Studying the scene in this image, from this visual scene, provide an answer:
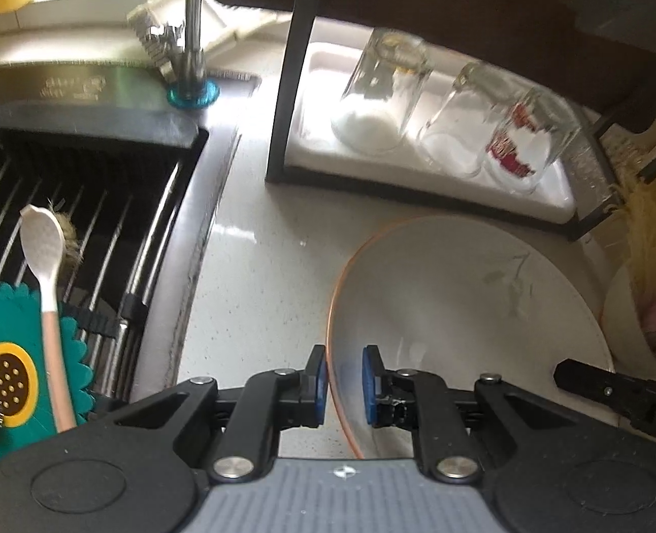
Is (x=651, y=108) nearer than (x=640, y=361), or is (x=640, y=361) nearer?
(x=640, y=361)

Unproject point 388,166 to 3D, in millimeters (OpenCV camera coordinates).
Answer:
(44, -73, 268)

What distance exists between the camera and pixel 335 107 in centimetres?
28.8

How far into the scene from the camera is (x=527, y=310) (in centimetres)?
21.2

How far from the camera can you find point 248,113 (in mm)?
292

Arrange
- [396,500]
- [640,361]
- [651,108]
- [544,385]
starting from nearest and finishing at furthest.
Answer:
1. [396,500]
2. [544,385]
3. [640,361]
4. [651,108]

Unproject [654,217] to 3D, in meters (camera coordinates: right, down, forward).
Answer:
(0.240, -0.037, 0.202)

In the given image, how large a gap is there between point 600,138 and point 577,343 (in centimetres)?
22.1

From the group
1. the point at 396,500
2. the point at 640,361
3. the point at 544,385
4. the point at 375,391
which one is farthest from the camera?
the point at 640,361

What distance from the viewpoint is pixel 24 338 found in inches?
9.57

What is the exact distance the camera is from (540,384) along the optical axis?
0.194 meters

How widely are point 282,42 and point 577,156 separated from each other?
12.84 inches

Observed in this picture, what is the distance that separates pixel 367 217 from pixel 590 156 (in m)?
0.234

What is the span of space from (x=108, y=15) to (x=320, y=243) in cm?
35.8

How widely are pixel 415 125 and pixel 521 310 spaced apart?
0.591 ft

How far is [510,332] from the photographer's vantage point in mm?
212

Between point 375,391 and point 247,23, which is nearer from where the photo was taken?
point 375,391

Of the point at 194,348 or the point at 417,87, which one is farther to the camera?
the point at 417,87

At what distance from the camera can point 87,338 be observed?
26.6 cm

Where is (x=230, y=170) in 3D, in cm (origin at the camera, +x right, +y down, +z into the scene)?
(-7.1, -7.0, 26.4)

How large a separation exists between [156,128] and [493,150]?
11.29 inches

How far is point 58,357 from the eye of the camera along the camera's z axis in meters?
0.232

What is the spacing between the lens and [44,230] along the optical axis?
0.818 ft
